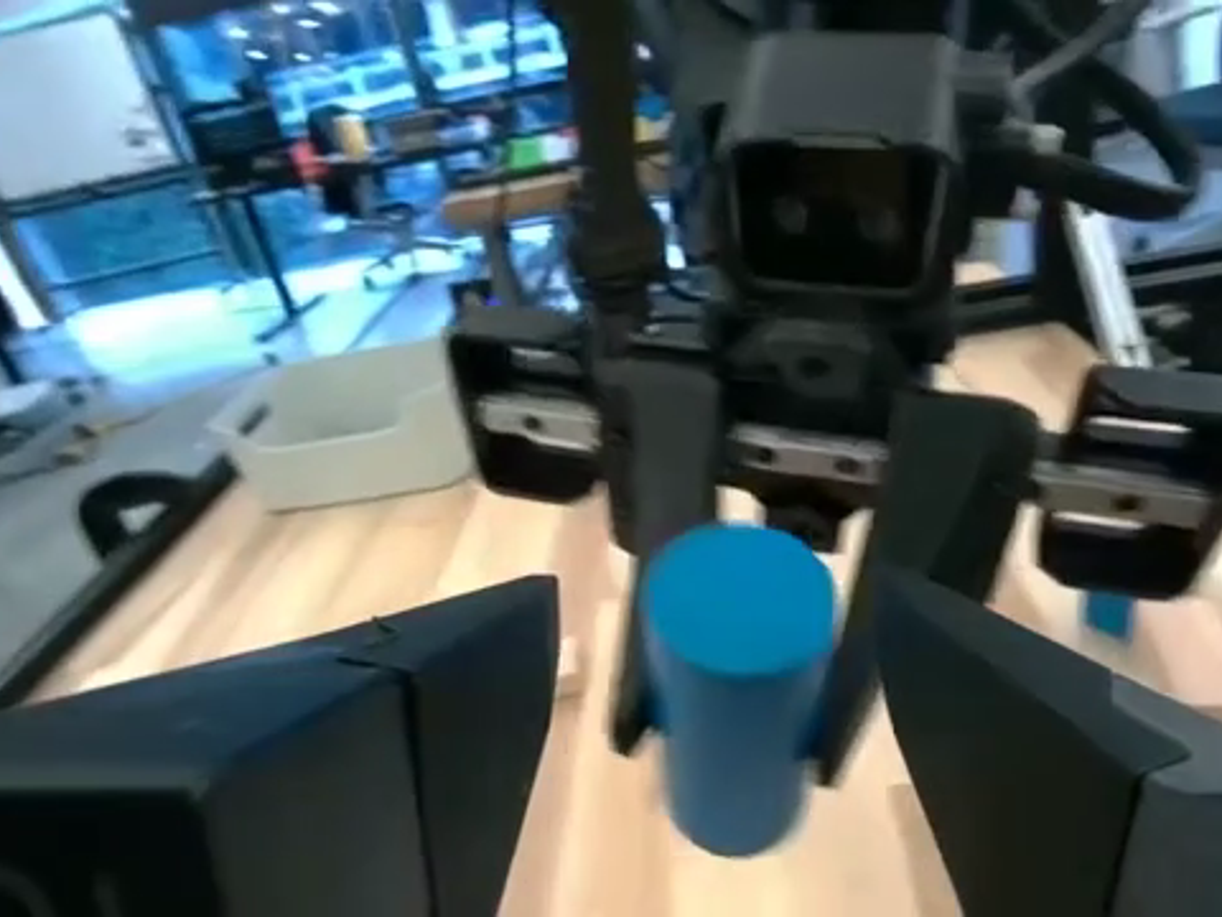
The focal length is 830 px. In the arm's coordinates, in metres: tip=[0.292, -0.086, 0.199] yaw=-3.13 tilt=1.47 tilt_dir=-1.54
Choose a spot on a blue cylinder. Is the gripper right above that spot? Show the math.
Blue cylinder: at (739, 599)
Where the gripper would land: (724, 681)
Offset right in the image ~ 0.004 m
Offset up in the image ~ 0.013 m
Image right, in the arm's axes = (cos(yaw), sin(yaw)) = (cos(-3.13), sin(-3.13)) = (-1.000, -0.012)
Image up, in the arm's axes = (-sin(yaw), cos(yaw)) = (0.012, -1.000)
Move = offset right * image right + offset up * image up = 0.004 * (-1.000, -0.012) + 0.013 * (0.012, -1.000) = (-0.004, -0.013) m
New position = tip + move = (0.292, -0.086) + (-0.004, -0.013) = (0.288, -0.099) m
Length of the move = sqrt((-0.004)**2 + (-0.013)**2) = 0.014 m
Lined up (within 0.02 m)? 0.014 < 0.02, so yes
